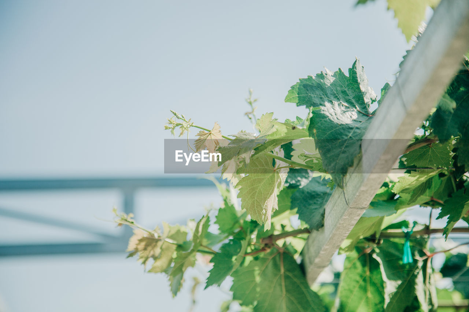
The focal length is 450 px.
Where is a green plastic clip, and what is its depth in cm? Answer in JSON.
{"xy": [407, 245], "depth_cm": 59.0}
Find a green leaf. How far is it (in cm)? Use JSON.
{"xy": [336, 114], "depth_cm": 43.1}
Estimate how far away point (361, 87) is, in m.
0.474
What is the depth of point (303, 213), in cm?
55.4
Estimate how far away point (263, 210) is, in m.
0.481
